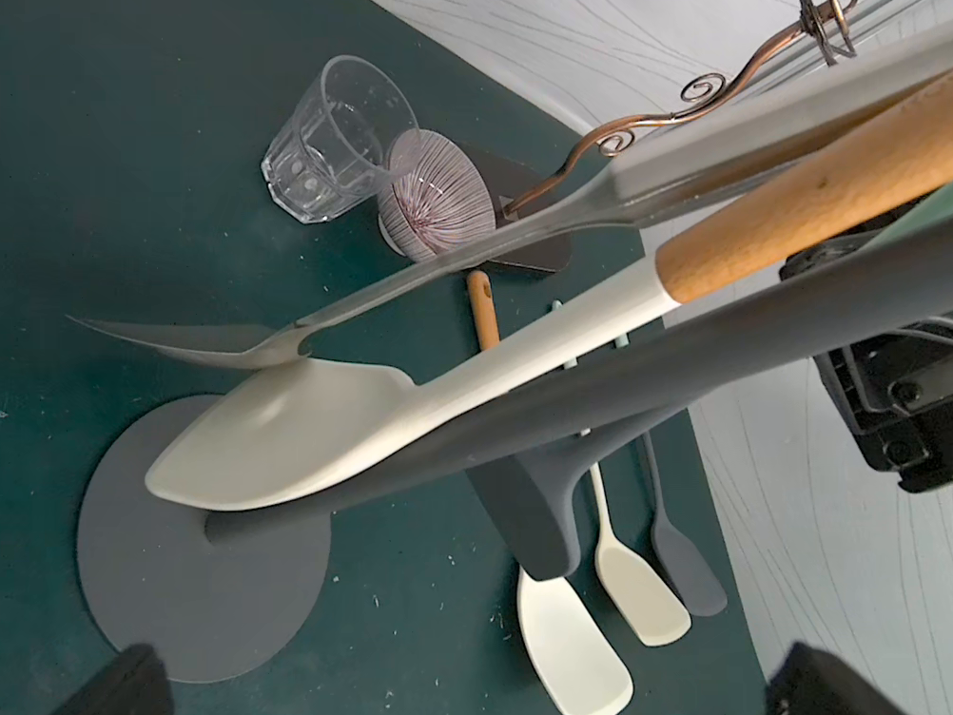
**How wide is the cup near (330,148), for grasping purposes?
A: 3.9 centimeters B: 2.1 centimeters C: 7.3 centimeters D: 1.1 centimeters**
C

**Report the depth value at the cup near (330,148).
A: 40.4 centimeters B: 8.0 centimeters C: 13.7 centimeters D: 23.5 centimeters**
A

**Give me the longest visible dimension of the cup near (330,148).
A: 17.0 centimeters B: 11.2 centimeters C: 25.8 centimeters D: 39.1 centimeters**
B

